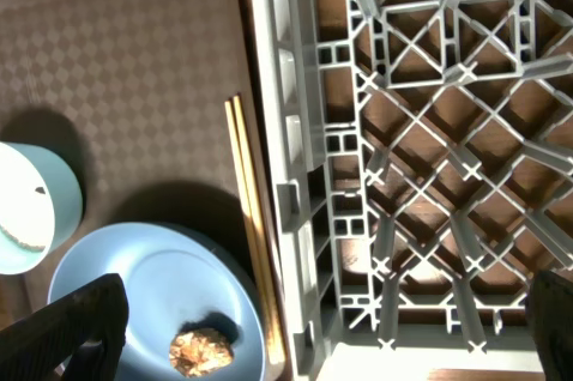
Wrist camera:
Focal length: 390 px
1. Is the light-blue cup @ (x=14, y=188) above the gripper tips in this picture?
Yes.
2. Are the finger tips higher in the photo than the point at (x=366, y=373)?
Yes.
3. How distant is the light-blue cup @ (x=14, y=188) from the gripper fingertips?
Something like 40.7 cm.
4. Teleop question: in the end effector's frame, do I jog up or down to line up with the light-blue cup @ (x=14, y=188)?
You'd move down.
